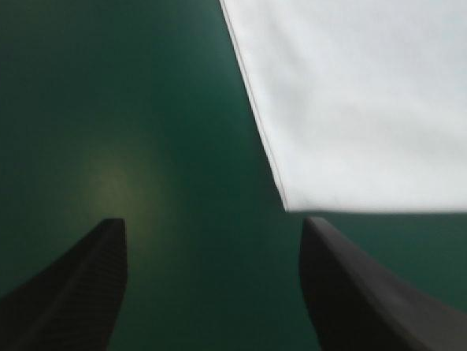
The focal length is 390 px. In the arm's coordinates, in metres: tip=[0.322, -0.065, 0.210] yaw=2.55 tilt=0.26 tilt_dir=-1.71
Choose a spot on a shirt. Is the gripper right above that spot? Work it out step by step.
Shirt: at (357, 91)
Going straight down, the gripper lands at: (237, 165)
Error right in the picture ≈ 0.071 m
Error up in the picture ≈ 0.044 m
Picture right, in the arm's axes = (cos(yaw), sin(yaw)) = (cos(2.55), sin(2.55)) = (-0.830, 0.558)
Picture up, in the arm's axes = (-sin(yaw), cos(yaw)) = (-0.558, -0.830)
Move = error right × picture right + error up × picture up = 0.071 × (-0.830, 0.558) + 0.044 × (-0.558, -0.830) = (-0.083, 0.003) m
Target = tip + move = (0.322, -0.065) + (-0.083, 0.003) = (0.239, -0.062) m
Distance to move = √((-0.083)² + 0.003²) = 0.083 m
Lined up (within 0.02 m)? 0.083 ≥ 0.02, so no
